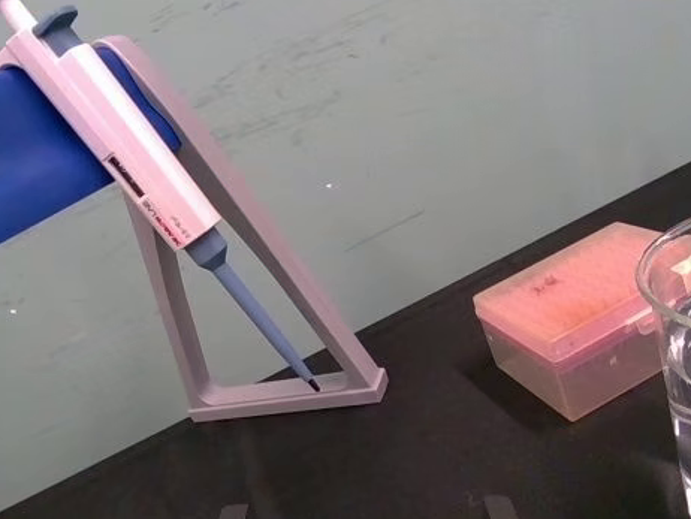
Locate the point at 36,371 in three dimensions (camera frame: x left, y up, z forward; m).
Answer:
(0.351, -0.128, 0.664)

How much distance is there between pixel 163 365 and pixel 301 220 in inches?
9.51

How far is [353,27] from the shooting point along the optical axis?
65.3 centimetres

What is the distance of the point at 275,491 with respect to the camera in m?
0.349

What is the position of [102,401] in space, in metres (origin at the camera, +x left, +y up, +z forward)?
(0.292, -0.171, 0.701)

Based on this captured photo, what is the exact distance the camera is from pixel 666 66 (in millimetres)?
792

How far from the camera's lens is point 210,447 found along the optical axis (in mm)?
412

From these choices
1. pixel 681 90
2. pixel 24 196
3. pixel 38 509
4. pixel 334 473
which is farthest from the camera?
pixel 681 90

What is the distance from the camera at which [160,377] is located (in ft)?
2.343

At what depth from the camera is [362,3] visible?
2.124 feet

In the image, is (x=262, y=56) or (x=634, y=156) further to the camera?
(x=634, y=156)

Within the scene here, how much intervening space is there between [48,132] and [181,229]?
0.073 m

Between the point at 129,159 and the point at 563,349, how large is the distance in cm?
21.8

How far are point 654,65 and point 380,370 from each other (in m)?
0.640

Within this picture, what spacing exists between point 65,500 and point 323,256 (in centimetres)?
40.2

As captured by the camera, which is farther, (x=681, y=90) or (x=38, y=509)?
(x=681, y=90)

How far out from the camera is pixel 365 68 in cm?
67.1

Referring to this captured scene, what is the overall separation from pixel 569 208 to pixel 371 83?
13.24 inches

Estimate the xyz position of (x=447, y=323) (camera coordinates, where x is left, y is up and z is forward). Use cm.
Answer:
(-7.5, -4.7, 43.2)

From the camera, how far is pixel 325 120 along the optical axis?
2.223 feet

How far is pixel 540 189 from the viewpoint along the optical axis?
2.616ft

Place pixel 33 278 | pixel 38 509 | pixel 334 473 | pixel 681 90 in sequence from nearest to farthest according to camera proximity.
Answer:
1. pixel 334 473
2. pixel 38 509
3. pixel 33 278
4. pixel 681 90

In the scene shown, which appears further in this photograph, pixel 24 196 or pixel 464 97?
pixel 464 97
